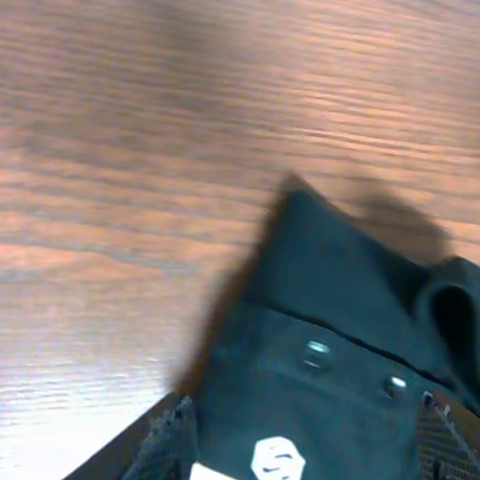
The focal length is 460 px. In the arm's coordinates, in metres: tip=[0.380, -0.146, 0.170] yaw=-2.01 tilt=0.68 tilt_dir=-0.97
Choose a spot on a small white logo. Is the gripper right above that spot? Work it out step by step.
Small white logo: at (278, 462)
Where the gripper would land: (186, 346)
Gap right in the image ≈ 0.039 m
Gap up in the image ≈ -0.052 m
Image right, in the arm's axes = (cos(yaw), sin(yaw)) = (cos(-2.01), sin(-2.01)) = (-0.425, -0.905)
Image up, in the arm's axes = (-sin(yaw), cos(yaw)) = (0.905, -0.425)
Move = gap right × image right + gap up × image up = 0.039 × (-0.425, -0.905) + (-0.052) × (0.905, -0.425) = (-0.064, -0.013) m
Target = tip + move = (0.380, -0.146) + (-0.064, -0.013) = (0.316, -0.159) m
Distance to move = √((-0.064)² + (-0.013)²) = 0.065 m
Lined up (within 0.02 m)? 0.065 ≥ 0.02, so no
